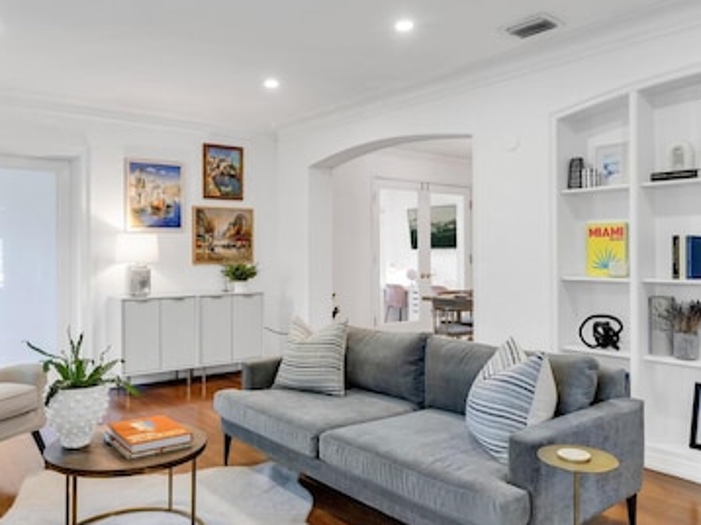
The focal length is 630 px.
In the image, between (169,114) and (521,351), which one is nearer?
(521,351)

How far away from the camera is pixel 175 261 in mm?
6242

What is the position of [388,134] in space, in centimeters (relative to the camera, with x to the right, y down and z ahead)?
(33, -111, 549)

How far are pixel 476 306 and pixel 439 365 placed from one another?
136 centimetres

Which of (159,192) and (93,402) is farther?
(159,192)

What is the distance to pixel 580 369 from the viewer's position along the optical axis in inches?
109

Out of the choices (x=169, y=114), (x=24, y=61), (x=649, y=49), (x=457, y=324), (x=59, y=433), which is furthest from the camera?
(x=457, y=324)

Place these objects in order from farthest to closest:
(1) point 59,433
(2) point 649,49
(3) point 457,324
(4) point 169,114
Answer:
(3) point 457,324, (4) point 169,114, (2) point 649,49, (1) point 59,433

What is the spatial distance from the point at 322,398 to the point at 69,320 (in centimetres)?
324

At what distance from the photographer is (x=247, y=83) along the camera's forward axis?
5.02m

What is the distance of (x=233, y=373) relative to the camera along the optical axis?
6.62m

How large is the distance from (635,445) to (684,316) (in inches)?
48.3

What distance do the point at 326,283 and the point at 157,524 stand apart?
3.79 m

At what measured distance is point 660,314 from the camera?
3.79 meters

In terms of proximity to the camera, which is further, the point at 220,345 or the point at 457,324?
the point at 457,324

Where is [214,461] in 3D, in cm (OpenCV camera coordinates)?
(-83, 121, 386)

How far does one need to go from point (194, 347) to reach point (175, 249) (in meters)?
1.01

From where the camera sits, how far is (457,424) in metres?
3.06

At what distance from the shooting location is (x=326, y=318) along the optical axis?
6.55 m

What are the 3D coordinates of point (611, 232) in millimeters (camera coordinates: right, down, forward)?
(1665, -194, 4035)

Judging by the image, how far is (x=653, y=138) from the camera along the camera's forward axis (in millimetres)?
3879

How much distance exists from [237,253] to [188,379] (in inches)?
57.2

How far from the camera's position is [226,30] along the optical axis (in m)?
3.87
